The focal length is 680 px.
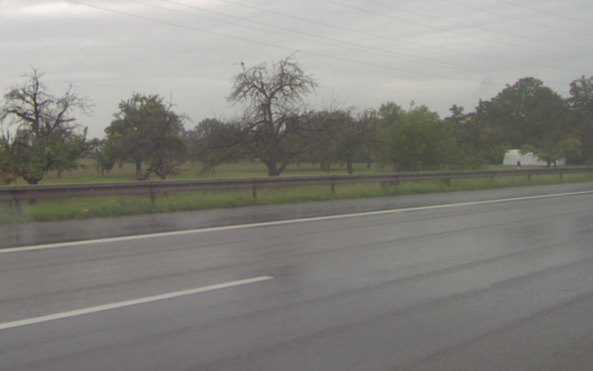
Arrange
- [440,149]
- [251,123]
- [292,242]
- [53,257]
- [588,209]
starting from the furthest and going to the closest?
[440,149], [251,123], [588,209], [292,242], [53,257]

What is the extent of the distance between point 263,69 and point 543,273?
39.2 metres

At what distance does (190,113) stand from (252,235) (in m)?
29.5

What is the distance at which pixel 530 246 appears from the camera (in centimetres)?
1121

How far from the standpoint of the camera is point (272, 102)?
4768cm

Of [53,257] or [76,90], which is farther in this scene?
[76,90]

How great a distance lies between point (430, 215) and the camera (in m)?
16.6

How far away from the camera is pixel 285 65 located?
46.7m

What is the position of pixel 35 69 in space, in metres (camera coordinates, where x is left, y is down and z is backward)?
(12.61, -5.42, -31.44)

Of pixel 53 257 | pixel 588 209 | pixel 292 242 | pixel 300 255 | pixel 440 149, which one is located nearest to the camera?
pixel 53 257

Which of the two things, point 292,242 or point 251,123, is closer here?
point 292,242

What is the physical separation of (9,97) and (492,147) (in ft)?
160

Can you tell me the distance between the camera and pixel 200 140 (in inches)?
1881

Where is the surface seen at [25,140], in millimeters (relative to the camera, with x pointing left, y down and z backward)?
(14027, -2171, -33609)

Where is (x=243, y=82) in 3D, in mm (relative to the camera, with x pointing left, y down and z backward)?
(3703, -6789, -47288)

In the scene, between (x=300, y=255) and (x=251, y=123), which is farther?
(x=251, y=123)

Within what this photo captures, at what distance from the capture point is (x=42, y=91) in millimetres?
32834

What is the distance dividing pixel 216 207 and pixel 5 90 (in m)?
18.1

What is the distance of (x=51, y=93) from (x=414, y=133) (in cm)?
3893

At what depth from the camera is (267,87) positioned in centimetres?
4857

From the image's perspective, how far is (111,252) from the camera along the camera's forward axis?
30.6ft

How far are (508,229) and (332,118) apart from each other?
1333 inches

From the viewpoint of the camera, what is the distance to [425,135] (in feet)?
204
